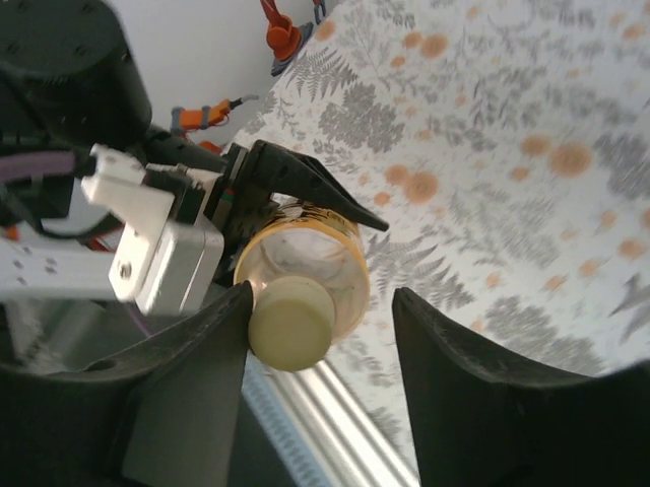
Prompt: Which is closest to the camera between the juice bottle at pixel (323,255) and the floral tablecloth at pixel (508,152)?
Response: juice bottle

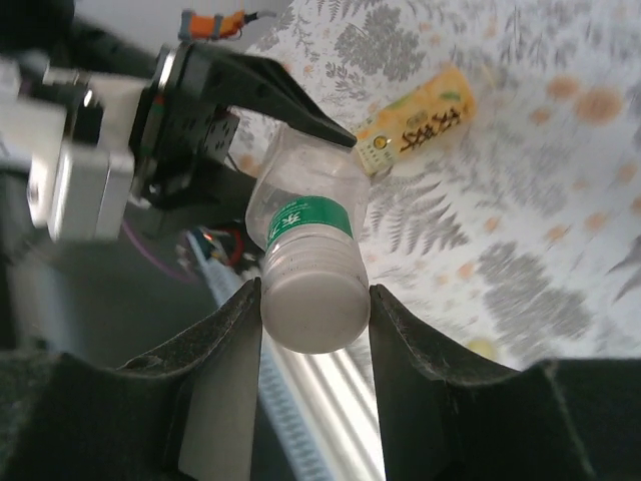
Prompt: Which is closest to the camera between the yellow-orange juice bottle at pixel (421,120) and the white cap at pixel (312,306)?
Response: white cap

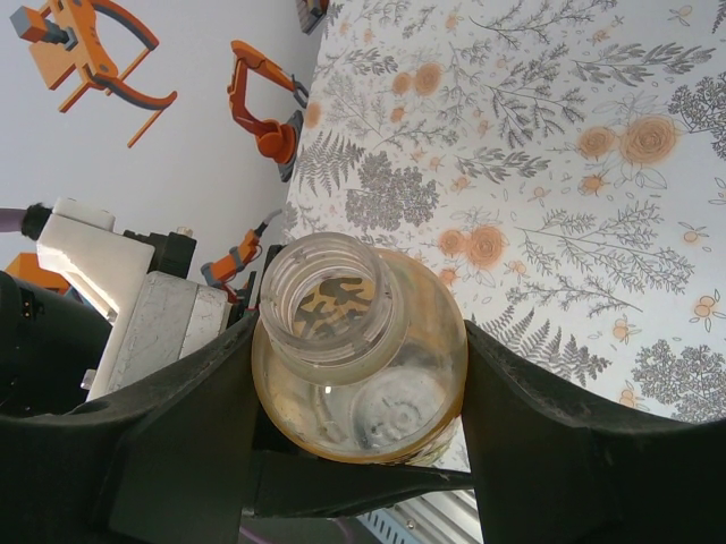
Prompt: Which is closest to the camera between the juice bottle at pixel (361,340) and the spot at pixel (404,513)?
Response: juice bottle at pixel (361,340)

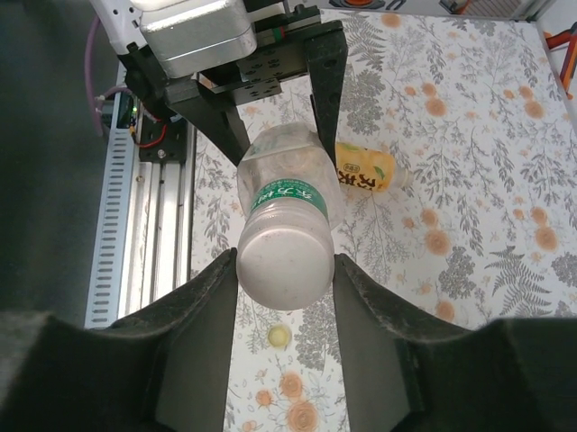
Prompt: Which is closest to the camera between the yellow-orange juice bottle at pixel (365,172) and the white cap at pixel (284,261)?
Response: white cap

